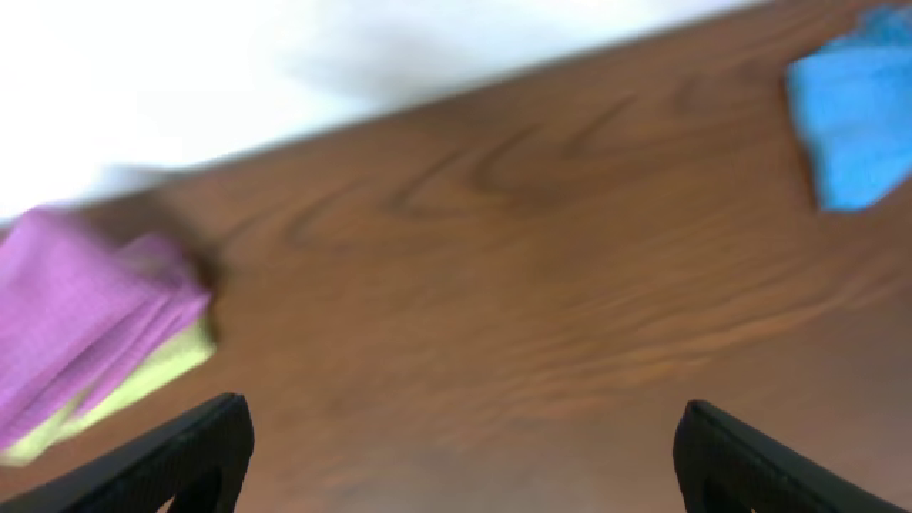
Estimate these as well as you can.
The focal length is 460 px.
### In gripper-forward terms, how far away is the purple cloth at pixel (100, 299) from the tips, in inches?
9.0 in.

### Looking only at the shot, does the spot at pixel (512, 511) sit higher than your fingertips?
No.

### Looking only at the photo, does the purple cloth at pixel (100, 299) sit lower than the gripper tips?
No.

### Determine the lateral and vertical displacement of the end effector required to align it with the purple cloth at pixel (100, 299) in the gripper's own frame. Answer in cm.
Left: 27.4 cm and down: 11.1 cm.

